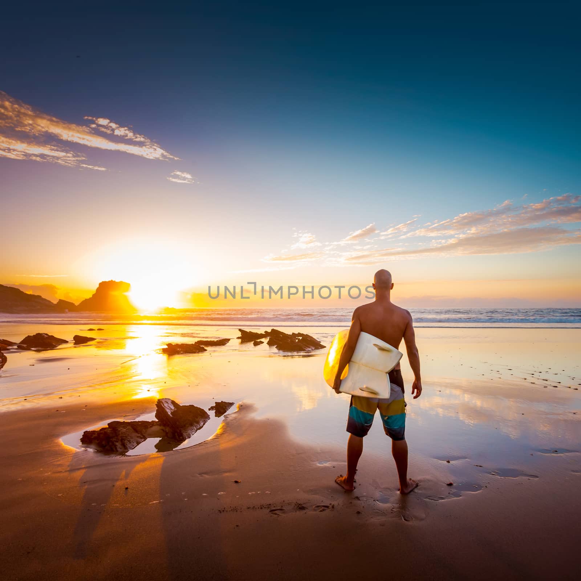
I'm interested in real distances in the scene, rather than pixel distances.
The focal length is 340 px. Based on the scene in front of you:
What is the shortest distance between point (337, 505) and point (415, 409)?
3670 mm

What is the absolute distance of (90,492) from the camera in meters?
3.63

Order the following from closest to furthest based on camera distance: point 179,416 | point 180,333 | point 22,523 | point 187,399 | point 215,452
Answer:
point 22,523
point 215,452
point 179,416
point 187,399
point 180,333

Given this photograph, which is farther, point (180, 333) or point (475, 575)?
point (180, 333)

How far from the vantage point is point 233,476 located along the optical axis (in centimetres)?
406

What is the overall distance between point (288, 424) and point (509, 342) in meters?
15.5

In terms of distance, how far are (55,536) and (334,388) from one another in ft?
9.55

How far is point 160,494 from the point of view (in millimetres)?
3613

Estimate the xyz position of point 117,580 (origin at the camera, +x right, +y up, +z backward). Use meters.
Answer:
(-1.30, -2.17, -2.54)

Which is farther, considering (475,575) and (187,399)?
(187,399)

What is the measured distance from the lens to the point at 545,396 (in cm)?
739

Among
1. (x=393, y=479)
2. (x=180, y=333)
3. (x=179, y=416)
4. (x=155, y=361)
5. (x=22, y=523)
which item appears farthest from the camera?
(x=180, y=333)

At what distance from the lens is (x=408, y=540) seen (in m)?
2.96

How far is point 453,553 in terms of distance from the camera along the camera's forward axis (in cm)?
283

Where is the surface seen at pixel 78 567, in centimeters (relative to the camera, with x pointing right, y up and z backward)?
(-165, -215, -263)

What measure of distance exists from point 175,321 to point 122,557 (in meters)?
35.8

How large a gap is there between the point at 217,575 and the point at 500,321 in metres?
39.2

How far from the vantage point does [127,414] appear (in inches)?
252

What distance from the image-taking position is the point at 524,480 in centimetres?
395

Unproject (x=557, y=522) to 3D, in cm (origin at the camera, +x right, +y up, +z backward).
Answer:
(253, -220, -320)

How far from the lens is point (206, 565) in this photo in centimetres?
269

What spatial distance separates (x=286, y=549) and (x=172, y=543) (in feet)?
3.21

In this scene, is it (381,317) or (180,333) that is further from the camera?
(180,333)
